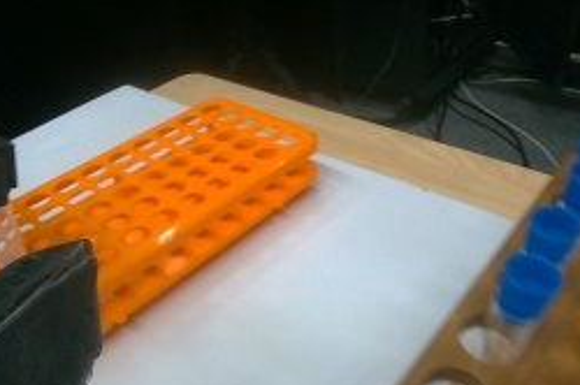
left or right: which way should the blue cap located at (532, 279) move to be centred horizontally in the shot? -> Left.
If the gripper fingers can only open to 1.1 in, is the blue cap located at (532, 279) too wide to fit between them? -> Nope.
